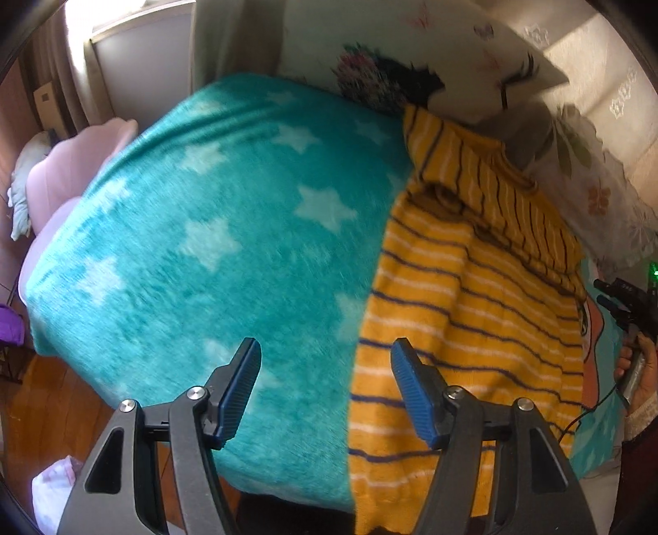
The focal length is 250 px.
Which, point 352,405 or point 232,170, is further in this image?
point 232,170

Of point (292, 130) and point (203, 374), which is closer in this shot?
point (203, 374)

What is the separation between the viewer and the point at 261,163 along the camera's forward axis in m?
0.23

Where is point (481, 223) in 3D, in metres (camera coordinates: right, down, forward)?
(0.181, -0.061, 0.253)

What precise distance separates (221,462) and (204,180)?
0.24m

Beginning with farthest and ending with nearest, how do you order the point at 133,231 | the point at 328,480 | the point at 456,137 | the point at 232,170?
the point at 456,137 > the point at 232,170 > the point at 133,231 > the point at 328,480

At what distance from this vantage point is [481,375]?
0.18 meters

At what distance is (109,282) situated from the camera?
0.16 meters

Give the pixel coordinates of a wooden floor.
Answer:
(54, 395)

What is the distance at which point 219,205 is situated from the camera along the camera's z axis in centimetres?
20.6

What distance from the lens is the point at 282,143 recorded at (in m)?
0.25

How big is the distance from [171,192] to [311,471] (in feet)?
0.87

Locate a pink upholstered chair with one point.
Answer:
(70, 177)

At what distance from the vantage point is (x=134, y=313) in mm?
156

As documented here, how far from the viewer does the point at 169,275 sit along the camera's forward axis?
17.5 cm

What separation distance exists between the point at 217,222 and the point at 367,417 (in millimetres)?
192

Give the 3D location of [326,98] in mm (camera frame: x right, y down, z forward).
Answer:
(-1, -265, 312)

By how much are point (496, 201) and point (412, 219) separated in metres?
0.15

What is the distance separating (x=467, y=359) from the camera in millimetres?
189
